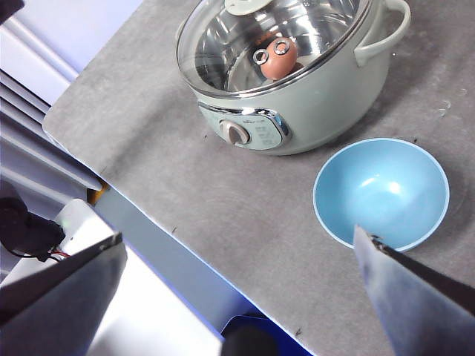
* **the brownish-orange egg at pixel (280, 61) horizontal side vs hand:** Right
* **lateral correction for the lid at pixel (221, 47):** Left
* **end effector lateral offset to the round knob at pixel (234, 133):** 0.009 m to the left
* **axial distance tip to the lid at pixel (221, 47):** 0.387 m
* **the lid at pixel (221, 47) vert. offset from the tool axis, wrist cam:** 0.071 m up
